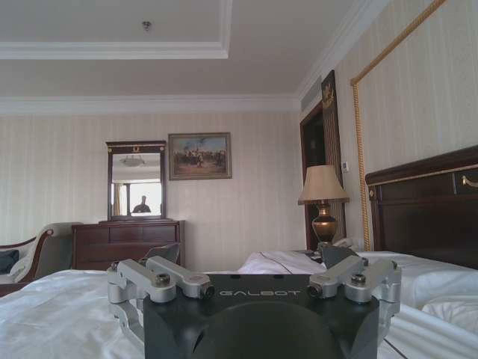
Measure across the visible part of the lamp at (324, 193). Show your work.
Physical size ≈ 58.4 cm
Opposite edges: (314, 230), (332, 165)
Size in pixels = √((332 − 314)² + (230 − 165)²) = 67 px
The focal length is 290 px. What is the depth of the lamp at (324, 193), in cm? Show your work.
Depth = focal length × physical size ÷ size in pixels = 290 × 58.4 ÷ 67 = 252.8 cm
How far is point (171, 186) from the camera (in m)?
3.742
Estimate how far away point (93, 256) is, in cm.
311.9
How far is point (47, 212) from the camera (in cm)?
360.1
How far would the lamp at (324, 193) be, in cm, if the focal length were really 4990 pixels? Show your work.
Depth = focal length × physical size ÷ size in pixels = 4990 × 58.4 ÷ 67 = 4349.5 cm
